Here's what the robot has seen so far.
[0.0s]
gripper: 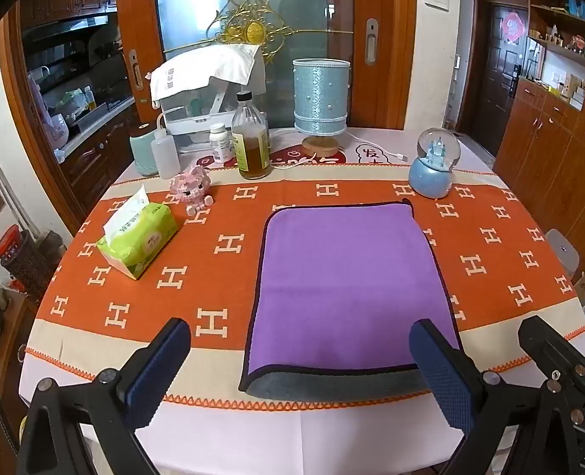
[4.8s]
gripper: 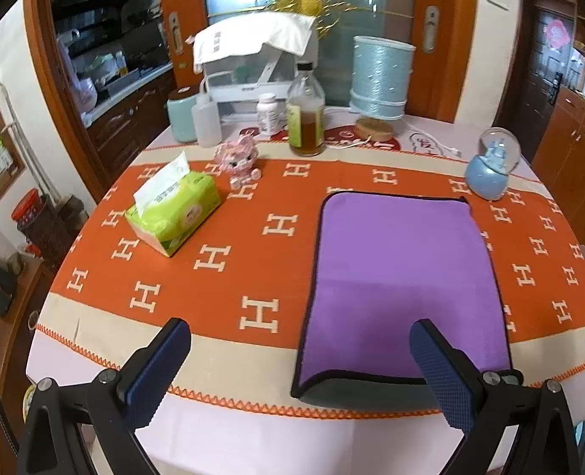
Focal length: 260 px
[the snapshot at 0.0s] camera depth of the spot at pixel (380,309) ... 336 mm
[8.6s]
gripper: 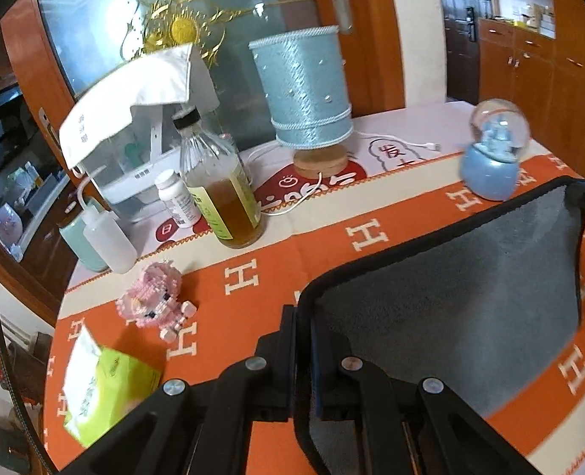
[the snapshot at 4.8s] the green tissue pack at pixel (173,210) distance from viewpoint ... 350 mm
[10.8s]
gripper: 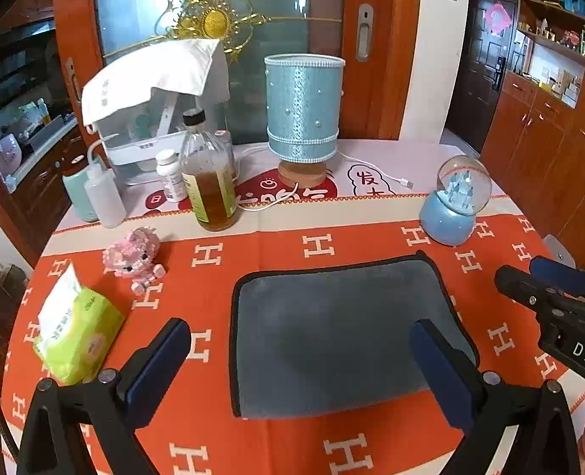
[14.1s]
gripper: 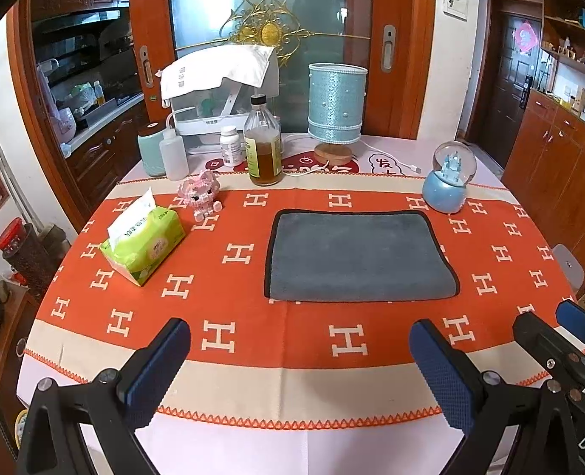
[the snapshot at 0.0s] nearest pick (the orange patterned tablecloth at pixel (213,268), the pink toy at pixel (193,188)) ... the orange patterned tablecloth
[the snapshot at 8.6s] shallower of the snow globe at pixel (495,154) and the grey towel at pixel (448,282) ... the grey towel
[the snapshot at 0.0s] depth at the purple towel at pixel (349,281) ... 372 mm
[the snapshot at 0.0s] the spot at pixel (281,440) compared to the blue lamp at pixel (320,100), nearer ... the spot at pixel (281,440)
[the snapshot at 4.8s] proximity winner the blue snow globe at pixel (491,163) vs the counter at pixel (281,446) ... the counter
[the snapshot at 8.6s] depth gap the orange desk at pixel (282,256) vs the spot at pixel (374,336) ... 204 mm
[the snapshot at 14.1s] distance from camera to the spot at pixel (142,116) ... 1651 mm
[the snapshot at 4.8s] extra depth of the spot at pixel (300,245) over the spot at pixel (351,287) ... 54 mm
